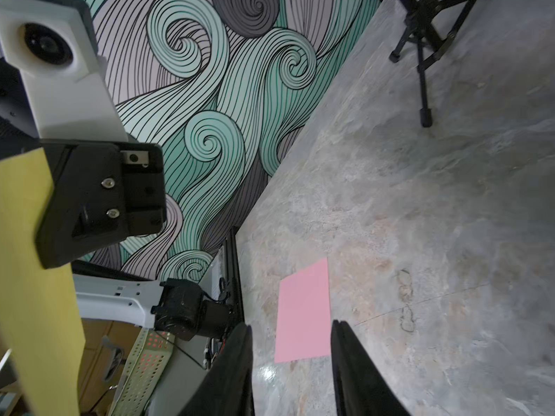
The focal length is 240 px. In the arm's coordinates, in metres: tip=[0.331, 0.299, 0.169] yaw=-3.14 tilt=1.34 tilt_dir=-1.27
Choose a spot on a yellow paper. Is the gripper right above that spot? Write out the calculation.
Yellow paper: at (13, 203)
Where the gripper would land: (469, 381)
Offset right in the image ≈ -0.052 m
Offset up in the image ≈ 0.041 m
Image right, in the arm's axes = (cos(yaw), sin(yaw)) = (cos(-3.14), sin(-3.14)) = (-1.000, -0.002)
Image up, in the arm's axes = (-sin(yaw), cos(yaw)) = (0.002, -1.000)
Move = offset right × image right + offset up × image up = -0.052 × (-1.000, -0.002) + 0.041 × (0.002, -1.000) = (0.052, -0.041) m
Target = tip + move = (0.331, 0.299) + (0.052, -0.041) = (0.383, 0.258) m
Length of the move = √(0.052² + (-0.041)²) = 0.066 m
Lined up (within 0.02 m)? 0.066 ≥ 0.02, so no
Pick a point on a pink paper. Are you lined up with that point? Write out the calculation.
Pink paper: at (303, 323)
Where the gripper would land: (469, 381)
Offset right in the image ≈ -0.184 m
Offset up in the image ≈ 0.081 m
Image right, in the arm's axes = (cos(yaw), sin(yaw)) = (cos(-3.14), sin(-3.14)) = (-1.000, -0.002)
Image up, in the arm's axes = (-sin(yaw), cos(yaw)) = (0.002, -1.000)
Move = offset right × image right + offset up × image up = -0.184 × (-1.000, -0.002) + 0.081 × (0.002, -1.000) = (0.184, -0.081) m
Target = tip + move = (0.331, 0.299) + (0.184, -0.081) = (0.515, 0.218) m
Length of the move = √(0.184² + (-0.081)²) = 0.201 m
Lined up (within 0.02 m)? 0.201 ≥ 0.02, so no
